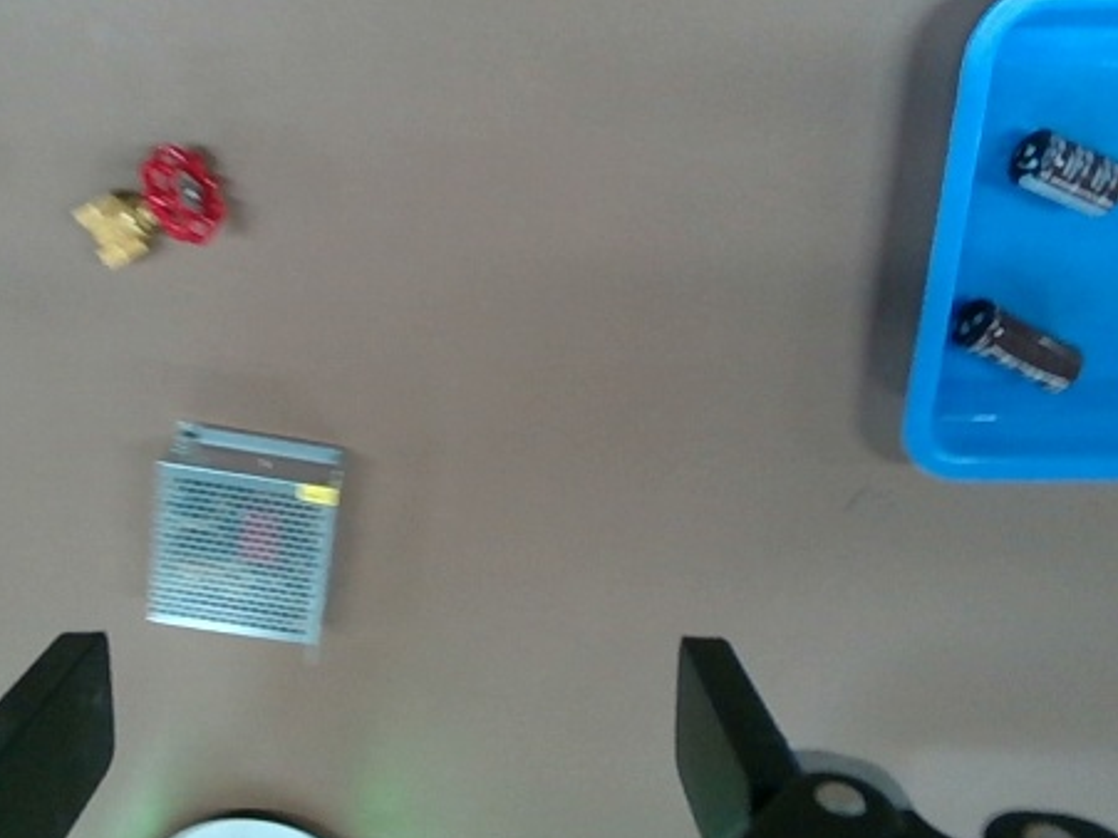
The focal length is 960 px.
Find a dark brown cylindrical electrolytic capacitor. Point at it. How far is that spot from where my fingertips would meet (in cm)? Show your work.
Where the fingertips would meet: pixel (393, 688), depth ≈ 16.4 cm
Dark brown cylindrical electrolytic capacitor: pixel (1000, 338), depth ≈ 50.1 cm
Forward = object depth - fingertip depth = 50.1 - 16.4 = 33.7 cm
Right of the fingertips ≈ 29.7 cm
Down from the fingertips ≈ -5.5 cm
Straight-line distance = √(forward² + right² + down²) = √(33.7² + 29.7² + (-5.5)²) = 45.3 cm
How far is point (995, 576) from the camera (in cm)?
58.9
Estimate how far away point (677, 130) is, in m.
0.498
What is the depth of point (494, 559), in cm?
59.1
